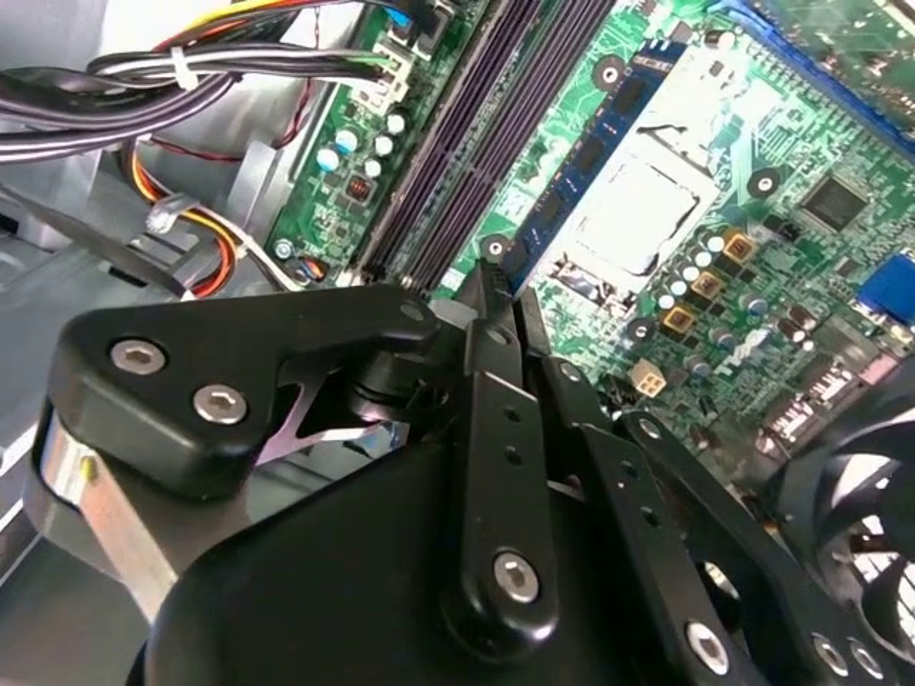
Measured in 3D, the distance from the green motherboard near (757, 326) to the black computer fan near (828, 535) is 9.0 centimeters.
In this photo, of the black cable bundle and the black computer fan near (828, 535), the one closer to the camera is the black cable bundle.
